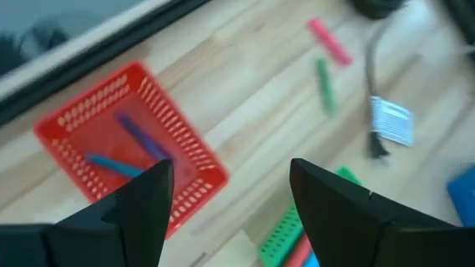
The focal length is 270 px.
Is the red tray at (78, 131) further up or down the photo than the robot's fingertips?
In the photo, the red tray at (78, 131) appears further up.
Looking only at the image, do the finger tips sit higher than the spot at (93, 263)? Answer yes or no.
Yes.
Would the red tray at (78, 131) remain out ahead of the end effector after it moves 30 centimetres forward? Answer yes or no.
No
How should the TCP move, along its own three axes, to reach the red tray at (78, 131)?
It's 15 centimetres to the left, 5 centimetres down and 17 centimetres forward in the gripper's frame.
